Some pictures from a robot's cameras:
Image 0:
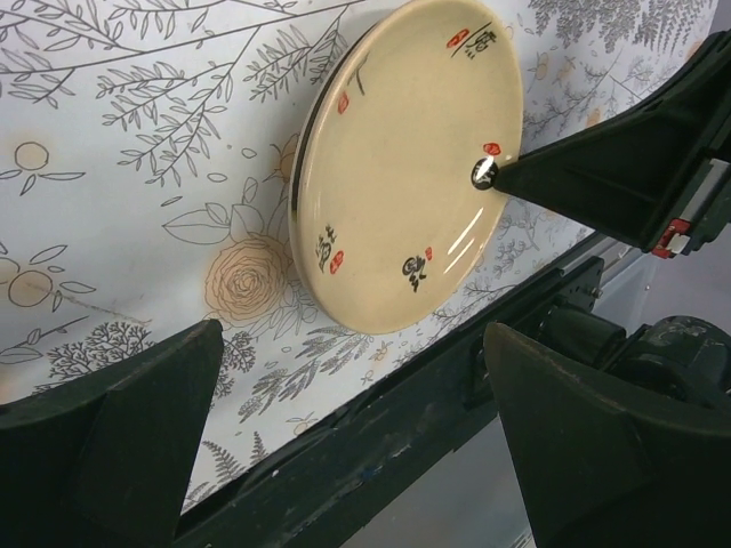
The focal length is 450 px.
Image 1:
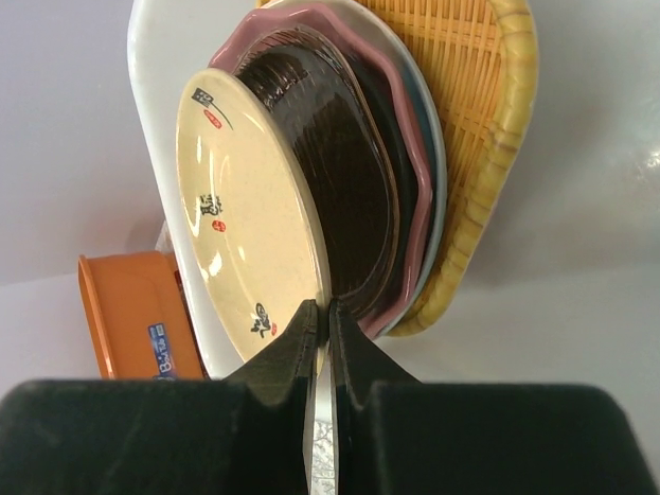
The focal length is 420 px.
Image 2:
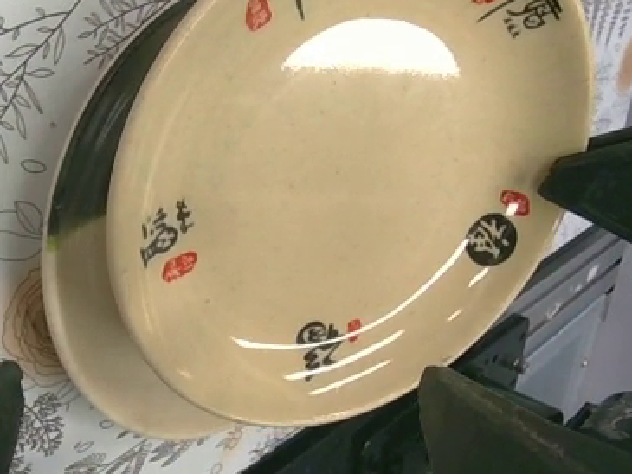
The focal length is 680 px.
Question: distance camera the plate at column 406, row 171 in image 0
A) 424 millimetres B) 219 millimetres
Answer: B

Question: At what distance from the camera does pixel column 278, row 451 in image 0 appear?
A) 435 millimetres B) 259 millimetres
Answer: B

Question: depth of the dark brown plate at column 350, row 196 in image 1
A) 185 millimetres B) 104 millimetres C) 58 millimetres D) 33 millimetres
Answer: A

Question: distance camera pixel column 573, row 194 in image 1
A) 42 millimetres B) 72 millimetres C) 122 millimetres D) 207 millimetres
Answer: D

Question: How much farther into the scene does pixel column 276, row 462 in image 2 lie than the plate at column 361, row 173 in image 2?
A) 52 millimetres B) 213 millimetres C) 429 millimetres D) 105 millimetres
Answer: D

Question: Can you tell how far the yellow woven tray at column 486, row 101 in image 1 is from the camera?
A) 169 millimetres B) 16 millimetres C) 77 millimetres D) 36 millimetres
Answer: A

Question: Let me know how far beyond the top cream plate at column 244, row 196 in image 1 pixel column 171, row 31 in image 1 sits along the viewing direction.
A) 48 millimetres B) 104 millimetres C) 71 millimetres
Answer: B

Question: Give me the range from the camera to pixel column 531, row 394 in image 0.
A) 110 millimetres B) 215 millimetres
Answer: A

